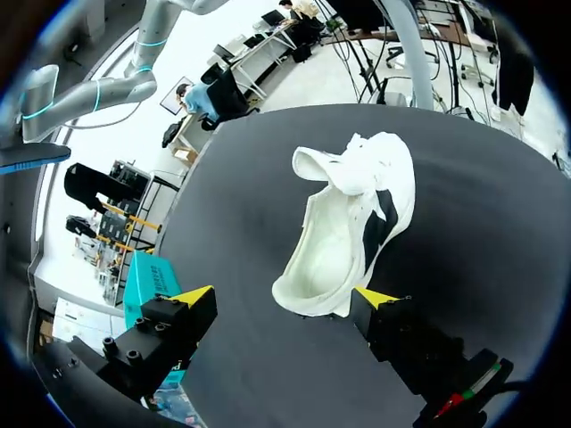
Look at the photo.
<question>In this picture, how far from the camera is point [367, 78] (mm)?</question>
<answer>Roughly 857 mm.</answer>
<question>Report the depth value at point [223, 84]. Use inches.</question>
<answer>Roughly 60.7 in.</answer>
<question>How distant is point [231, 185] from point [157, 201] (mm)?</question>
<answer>Roughly 2894 mm.</answer>
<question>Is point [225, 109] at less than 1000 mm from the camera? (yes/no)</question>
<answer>No.</answer>
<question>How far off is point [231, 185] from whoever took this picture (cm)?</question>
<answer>Roughly 53.9 cm.</answer>
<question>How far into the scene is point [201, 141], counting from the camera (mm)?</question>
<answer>Roughly 2706 mm.</answer>
